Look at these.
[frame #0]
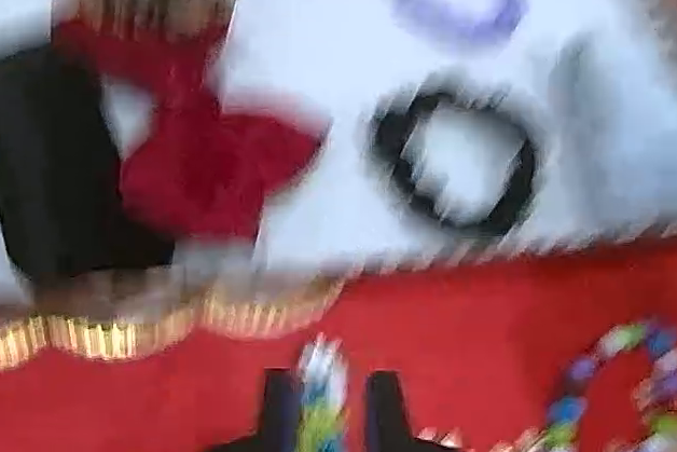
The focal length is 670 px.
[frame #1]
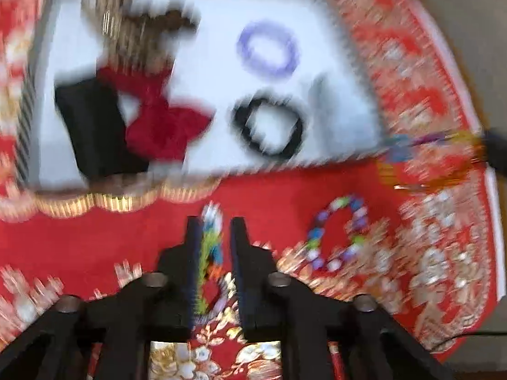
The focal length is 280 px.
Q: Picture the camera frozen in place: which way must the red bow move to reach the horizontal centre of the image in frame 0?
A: right
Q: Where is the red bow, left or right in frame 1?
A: left
